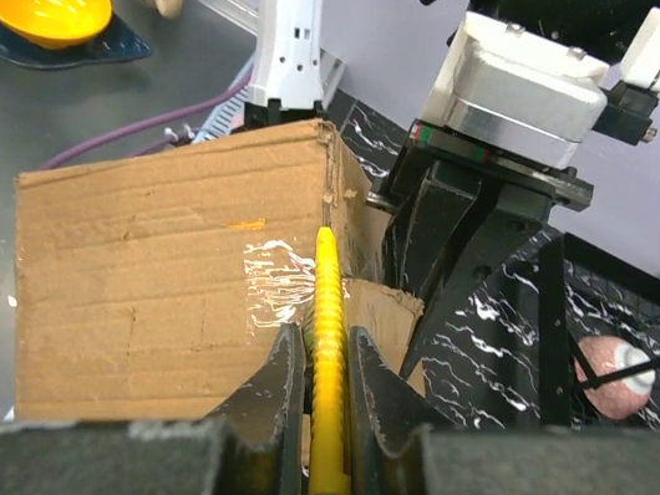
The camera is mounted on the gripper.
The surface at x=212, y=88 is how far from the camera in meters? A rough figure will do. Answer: 0.65 meters
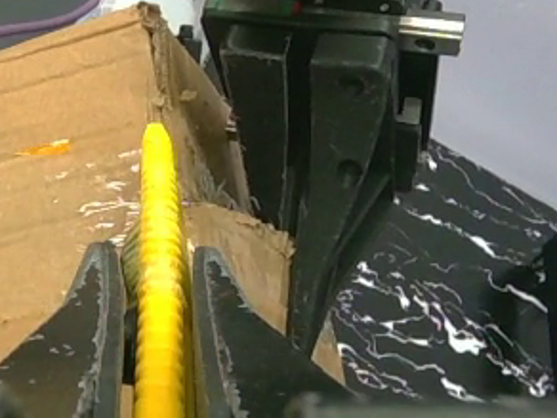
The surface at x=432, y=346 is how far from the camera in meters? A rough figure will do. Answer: 0.68 meters
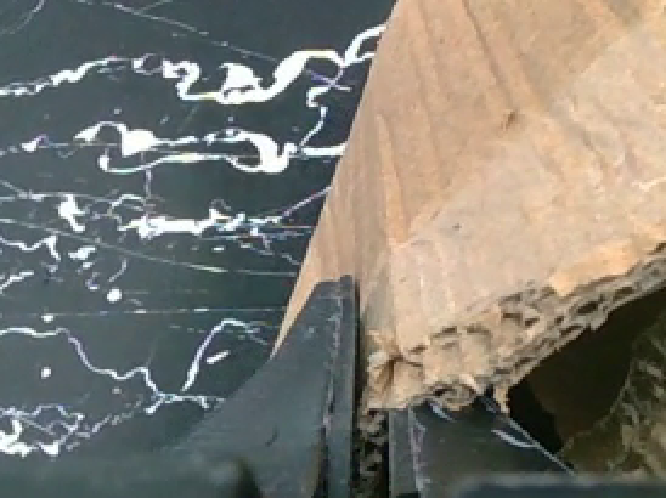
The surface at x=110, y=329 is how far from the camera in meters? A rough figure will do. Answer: 0.46 meters
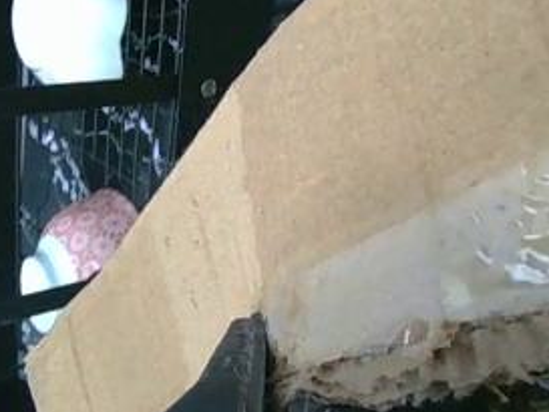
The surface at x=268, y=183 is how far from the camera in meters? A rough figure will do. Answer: 0.13 meters
